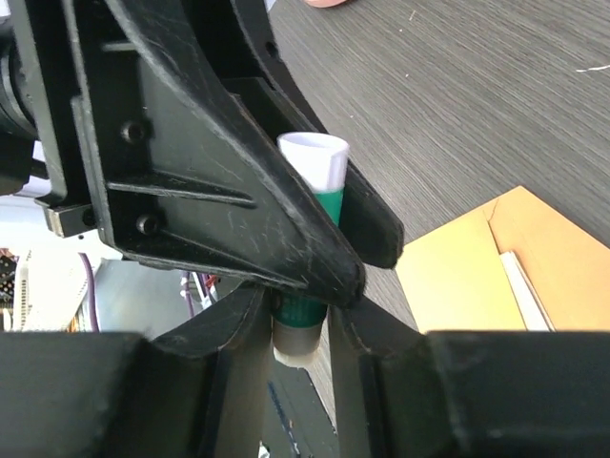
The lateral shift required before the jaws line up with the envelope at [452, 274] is 5 inches to the right.
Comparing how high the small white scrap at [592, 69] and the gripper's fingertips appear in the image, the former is higher.
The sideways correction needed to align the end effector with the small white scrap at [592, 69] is 8 inches to the right.
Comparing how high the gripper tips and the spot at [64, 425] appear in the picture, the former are higher.
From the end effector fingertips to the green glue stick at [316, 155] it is 3 inches.
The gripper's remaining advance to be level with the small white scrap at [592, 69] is 7 inches.
